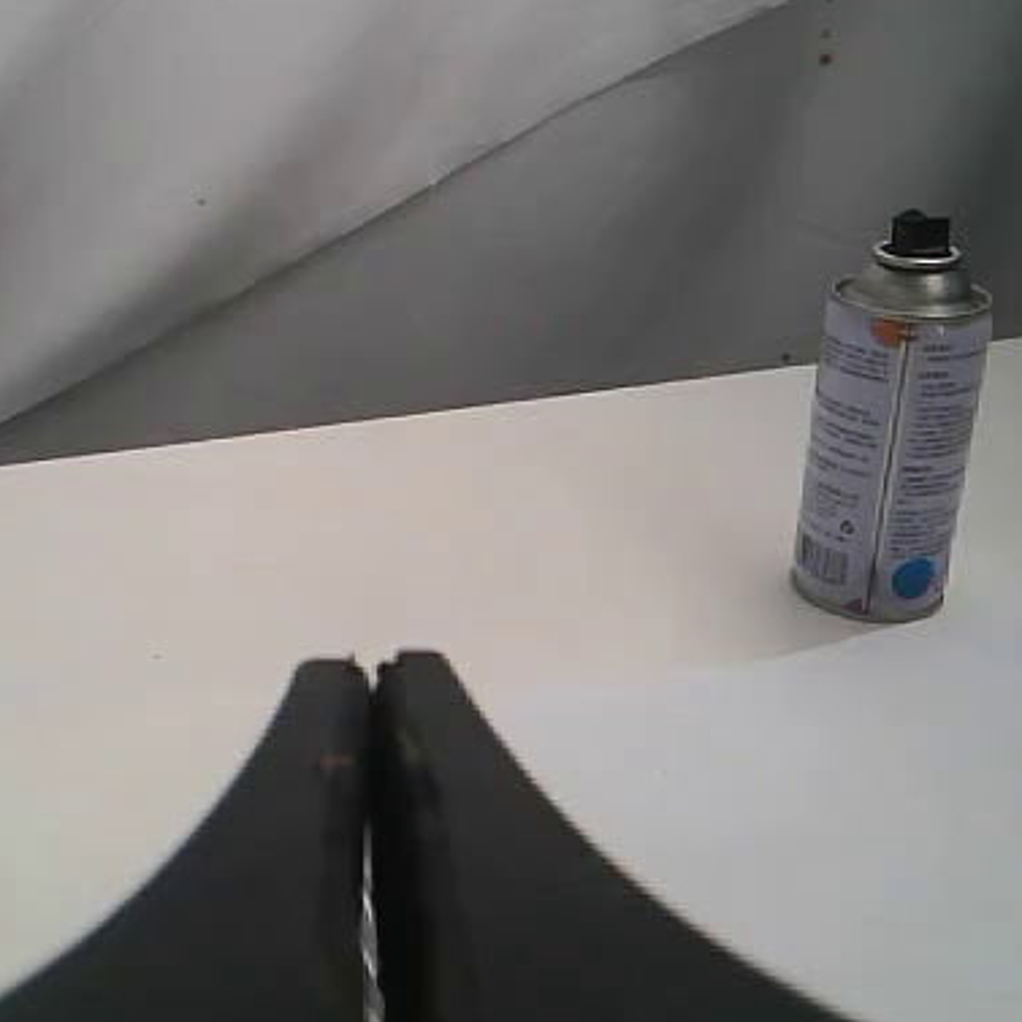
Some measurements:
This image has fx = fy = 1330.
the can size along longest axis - 16.4 cm.
